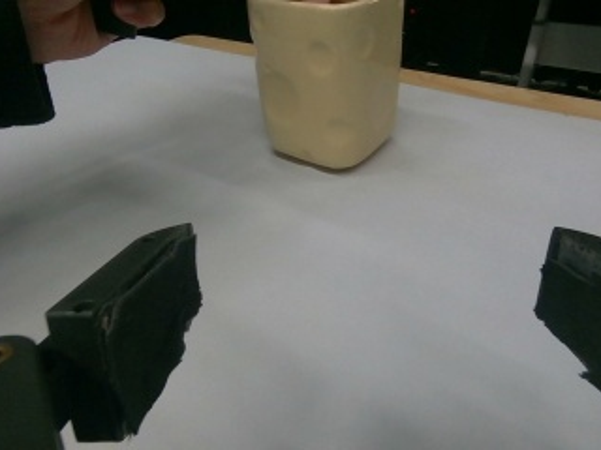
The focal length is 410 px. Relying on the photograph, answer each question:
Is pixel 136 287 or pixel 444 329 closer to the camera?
pixel 136 287

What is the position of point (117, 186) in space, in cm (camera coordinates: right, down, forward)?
(-13.2, -2.8, 30.5)

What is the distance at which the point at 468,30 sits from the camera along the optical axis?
1.578 meters

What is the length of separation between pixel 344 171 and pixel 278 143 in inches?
2.12

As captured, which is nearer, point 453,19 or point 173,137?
point 173,137

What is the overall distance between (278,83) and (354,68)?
2.13 inches

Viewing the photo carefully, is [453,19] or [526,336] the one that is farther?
[453,19]

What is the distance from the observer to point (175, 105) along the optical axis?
414mm

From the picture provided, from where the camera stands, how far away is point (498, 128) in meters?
0.330

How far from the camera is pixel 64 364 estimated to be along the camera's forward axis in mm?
63

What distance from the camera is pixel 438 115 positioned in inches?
14.03

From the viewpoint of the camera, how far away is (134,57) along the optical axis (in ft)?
1.806

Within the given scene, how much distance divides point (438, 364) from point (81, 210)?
0.806 ft

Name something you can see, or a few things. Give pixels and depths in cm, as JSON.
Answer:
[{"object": "cup", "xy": [327, 79], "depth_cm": 24.5}]

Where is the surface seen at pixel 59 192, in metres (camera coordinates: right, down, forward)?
(-0.174, -0.024, 0.305)

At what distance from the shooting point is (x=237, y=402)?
0.553 ft

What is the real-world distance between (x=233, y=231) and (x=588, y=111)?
0.369m

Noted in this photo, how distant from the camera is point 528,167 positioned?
11.05 inches
